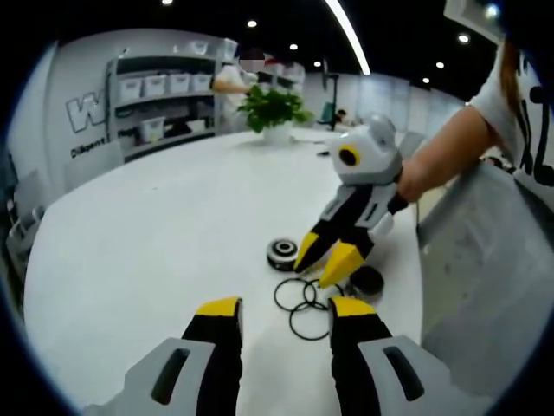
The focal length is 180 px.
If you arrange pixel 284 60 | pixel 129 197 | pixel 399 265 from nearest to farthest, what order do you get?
pixel 399 265
pixel 129 197
pixel 284 60

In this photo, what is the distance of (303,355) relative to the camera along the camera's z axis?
122mm

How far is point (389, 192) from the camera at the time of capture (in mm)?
172

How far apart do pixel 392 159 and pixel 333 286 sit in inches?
6.11

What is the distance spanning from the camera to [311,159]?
0.66 m

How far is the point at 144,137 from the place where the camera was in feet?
5.34

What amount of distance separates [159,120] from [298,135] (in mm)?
1803

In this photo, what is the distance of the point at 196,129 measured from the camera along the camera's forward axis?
2.24 metres

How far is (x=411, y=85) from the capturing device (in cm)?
313.3

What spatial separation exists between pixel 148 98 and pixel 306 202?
7.026 ft

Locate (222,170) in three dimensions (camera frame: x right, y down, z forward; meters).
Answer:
(-0.182, -0.129, 0.520)

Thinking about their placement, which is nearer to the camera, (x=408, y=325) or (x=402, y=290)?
(x=408, y=325)

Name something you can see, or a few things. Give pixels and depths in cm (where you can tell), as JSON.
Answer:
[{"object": "wheel", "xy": [283, 251], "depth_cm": 20.9}, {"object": "rings", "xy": [309, 295]}]

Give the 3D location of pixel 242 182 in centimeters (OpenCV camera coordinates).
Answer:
(-9.7, -7.6, 43.6)

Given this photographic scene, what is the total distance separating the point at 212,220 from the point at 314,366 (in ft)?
0.84

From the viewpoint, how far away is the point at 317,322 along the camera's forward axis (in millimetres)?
152

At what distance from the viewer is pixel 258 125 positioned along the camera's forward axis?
80.0 cm

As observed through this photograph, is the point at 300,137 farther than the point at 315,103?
No
